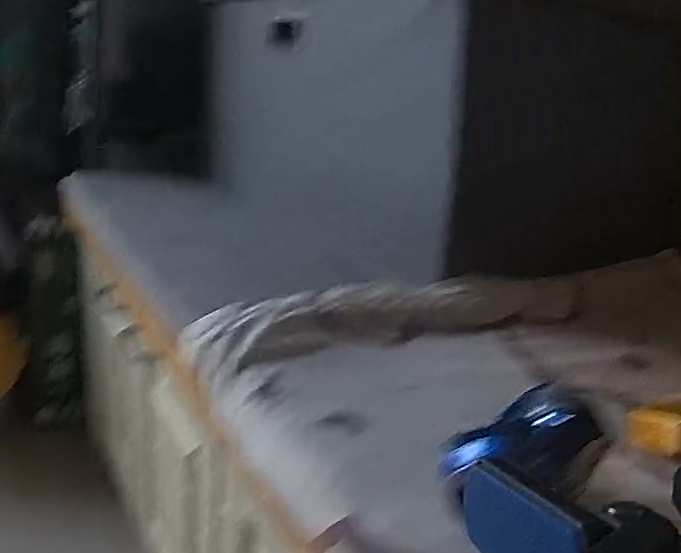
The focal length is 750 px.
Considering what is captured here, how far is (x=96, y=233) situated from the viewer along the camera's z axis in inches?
37.58

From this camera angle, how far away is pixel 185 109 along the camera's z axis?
1.281 metres

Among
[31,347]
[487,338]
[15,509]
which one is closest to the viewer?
[487,338]

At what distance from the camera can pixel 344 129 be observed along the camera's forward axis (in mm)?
826

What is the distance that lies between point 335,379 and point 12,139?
129.0 centimetres

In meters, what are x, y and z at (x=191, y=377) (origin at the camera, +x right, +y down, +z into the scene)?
(-0.120, 0.082, 0.591)

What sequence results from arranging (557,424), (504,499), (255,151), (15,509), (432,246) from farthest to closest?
(15,509) → (255,151) → (432,246) → (557,424) → (504,499)

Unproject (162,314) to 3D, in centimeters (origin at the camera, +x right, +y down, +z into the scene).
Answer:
(-16.6, 3.6, 68.2)

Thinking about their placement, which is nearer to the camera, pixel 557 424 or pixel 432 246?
pixel 557 424

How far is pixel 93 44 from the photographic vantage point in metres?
1.187

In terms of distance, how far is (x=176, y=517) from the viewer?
0.838 meters

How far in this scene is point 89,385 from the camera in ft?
4.514

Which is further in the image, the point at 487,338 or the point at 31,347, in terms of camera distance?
the point at 31,347

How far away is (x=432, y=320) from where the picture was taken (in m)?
0.654

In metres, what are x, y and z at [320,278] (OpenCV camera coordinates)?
(-0.021, 0.002, 0.803)

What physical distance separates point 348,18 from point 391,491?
21.59 inches

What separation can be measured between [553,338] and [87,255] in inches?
32.29

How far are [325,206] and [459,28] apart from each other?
31.1 centimetres

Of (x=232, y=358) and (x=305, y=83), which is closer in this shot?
(x=232, y=358)

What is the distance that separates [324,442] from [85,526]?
866mm

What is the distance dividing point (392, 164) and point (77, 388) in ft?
3.104

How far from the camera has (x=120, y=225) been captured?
935 mm

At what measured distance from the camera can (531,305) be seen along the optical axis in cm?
70.9
